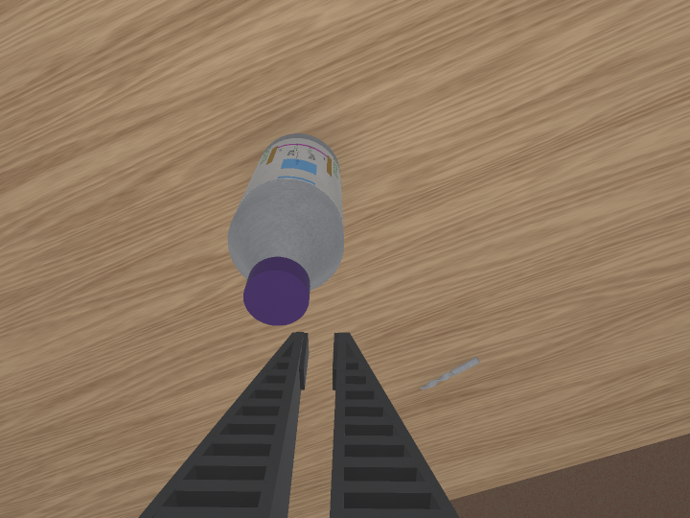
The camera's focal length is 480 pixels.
Please compare the point at 186,457 and the bottle seen at 288,228 and say which is nearer to the camera.
Options: the bottle seen at 288,228 | the point at 186,457
Answer: the bottle seen at 288,228
need distance the point at 67,477 to the bottle seen at 288,228
Options: 486 mm | 1000 mm
Answer: 486 mm
what depth is the point at 590,384 at
Options: 247 mm | 491 mm | 976 mm | 1938 mm
Answer: 491 mm
